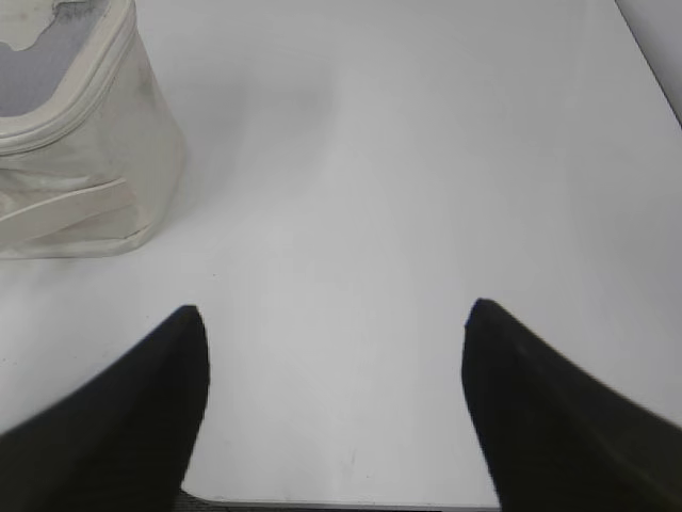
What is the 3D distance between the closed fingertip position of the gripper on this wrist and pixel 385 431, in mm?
220

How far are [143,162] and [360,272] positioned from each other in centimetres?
17.5

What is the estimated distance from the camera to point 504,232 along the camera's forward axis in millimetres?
398

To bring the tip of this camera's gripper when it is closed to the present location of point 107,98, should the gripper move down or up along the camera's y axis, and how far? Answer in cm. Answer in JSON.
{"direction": "up", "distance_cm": 10.9}

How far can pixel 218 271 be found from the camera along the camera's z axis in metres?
0.39

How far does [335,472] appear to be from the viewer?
30.7cm

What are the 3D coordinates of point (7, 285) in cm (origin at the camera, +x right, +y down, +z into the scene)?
(-24.6, 3.6, 38.6)

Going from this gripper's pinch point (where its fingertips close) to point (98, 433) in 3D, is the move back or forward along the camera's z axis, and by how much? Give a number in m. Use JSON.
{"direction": "back", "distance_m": 0.049}

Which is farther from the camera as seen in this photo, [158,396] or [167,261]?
[167,261]

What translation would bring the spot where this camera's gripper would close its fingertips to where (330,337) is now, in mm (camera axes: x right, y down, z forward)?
(-7, 43, 233)

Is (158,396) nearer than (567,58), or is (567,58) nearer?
(158,396)

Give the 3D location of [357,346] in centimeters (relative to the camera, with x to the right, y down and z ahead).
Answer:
(0.9, 7.3, 35.0)

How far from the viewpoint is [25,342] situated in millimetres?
360

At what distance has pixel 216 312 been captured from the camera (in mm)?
369

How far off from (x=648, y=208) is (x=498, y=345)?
371 millimetres

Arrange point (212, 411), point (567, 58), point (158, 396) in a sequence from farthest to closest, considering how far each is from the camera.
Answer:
point (567, 58), point (212, 411), point (158, 396)

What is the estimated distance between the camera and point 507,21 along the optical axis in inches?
21.37

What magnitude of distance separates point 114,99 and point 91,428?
30.0cm

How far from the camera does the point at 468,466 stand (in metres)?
0.31

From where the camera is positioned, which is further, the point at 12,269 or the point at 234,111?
the point at 234,111

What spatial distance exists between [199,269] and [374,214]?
0.14 m

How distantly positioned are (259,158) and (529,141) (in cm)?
23.1

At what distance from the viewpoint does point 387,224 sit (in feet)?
1.33

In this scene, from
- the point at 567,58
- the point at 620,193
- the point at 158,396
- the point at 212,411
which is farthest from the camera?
the point at 567,58

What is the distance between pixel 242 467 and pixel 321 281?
132 millimetres

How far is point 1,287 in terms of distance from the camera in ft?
1.26

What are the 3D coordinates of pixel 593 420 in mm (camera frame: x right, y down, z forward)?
(35, 26, 74)
